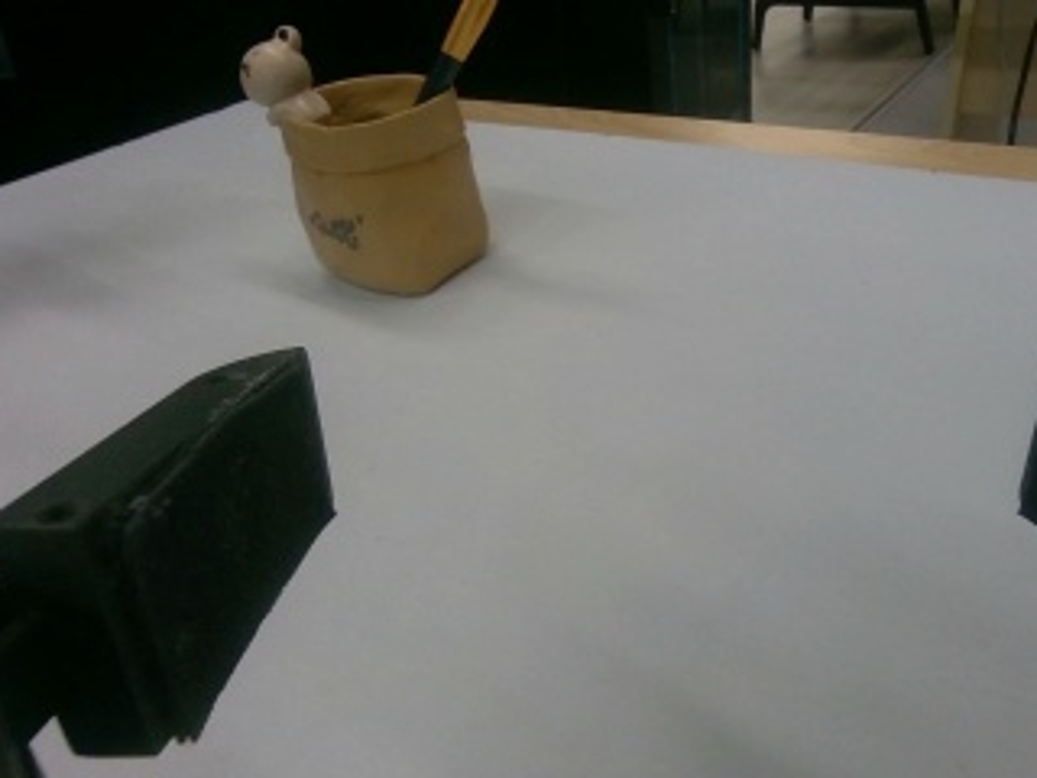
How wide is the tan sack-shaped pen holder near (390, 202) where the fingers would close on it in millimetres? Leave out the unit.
76
